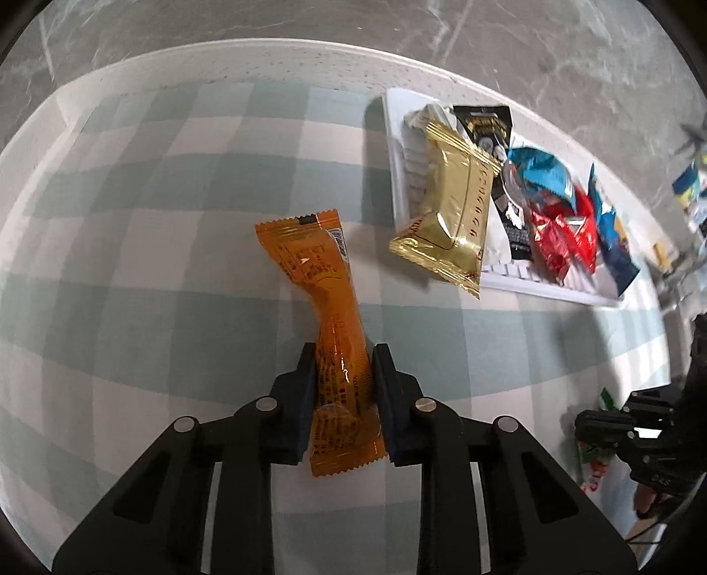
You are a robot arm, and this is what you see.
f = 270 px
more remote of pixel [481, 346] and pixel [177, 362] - pixel [481, 346]
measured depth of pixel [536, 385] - 6.2 in
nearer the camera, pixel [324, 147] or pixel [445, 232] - pixel [445, 232]
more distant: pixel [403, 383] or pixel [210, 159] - pixel [210, 159]
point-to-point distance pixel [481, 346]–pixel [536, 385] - 2.5 in
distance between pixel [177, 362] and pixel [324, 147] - 7.4 in
